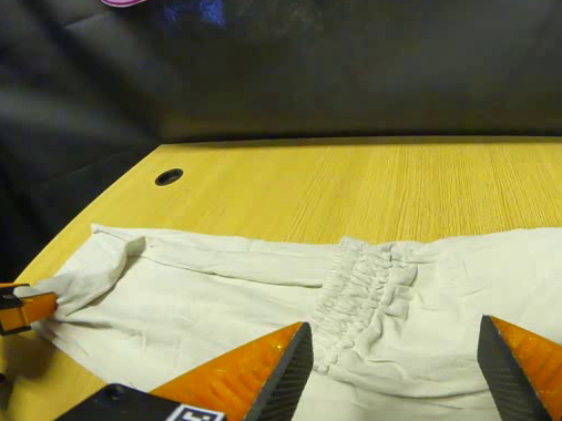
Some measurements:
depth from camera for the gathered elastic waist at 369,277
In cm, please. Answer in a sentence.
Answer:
In camera coordinates, the gathered elastic waist at 369,277 has a depth of 27.7 centimeters.
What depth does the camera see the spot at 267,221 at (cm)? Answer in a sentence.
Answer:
In camera coordinates, the spot at 267,221 has a depth of 46.9 centimeters.
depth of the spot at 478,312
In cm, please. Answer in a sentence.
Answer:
The camera is separated from the spot at 478,312 by 23.9 centimeters.
